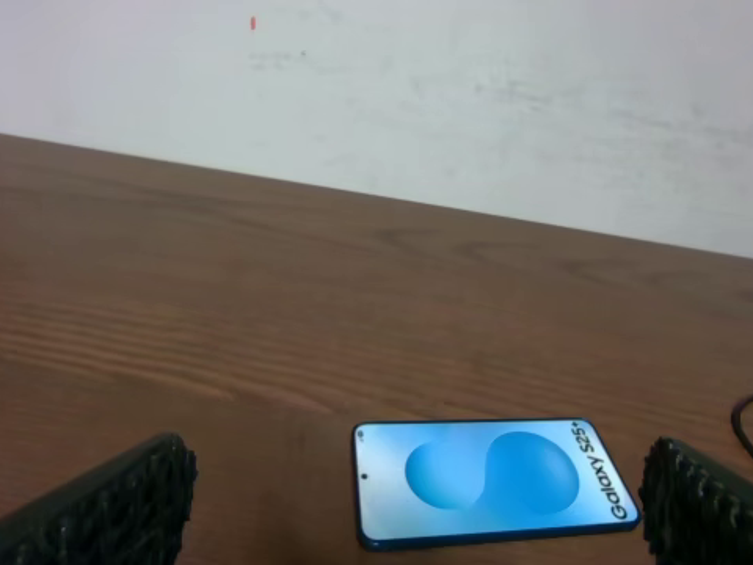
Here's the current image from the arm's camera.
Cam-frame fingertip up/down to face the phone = down
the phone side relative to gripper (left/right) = right
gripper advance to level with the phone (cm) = 13.6
